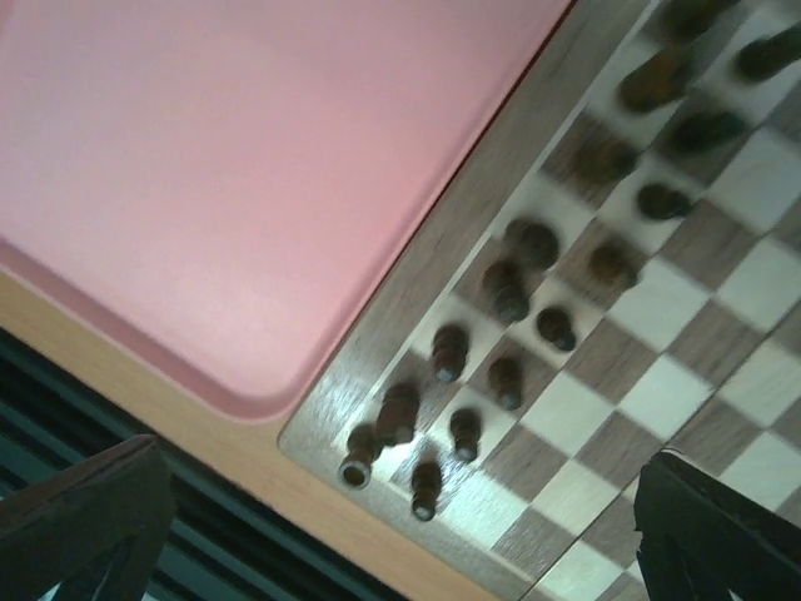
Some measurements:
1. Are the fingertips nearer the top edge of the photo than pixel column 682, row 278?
Nope.
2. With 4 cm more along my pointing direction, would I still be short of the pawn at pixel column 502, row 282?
yep
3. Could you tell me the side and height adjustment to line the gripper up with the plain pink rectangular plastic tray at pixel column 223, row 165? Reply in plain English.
Shift 9.0 cm to the left and 2.8 cm up.
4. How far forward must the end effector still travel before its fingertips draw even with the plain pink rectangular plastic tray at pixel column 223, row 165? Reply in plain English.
16.8 cm in the pointing direction.
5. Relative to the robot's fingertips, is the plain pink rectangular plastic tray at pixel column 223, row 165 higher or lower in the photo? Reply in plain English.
The plain pink rectangular plastic tray at pixel column 223, row 165 is higher in the photo.
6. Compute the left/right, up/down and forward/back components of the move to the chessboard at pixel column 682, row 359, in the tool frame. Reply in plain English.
The hand-frame displacement from the fingertips to the chessboard at pixel column 682, row 359 is 11.8 cm to the right, 4.2 cm down and 10.8 cm forward.
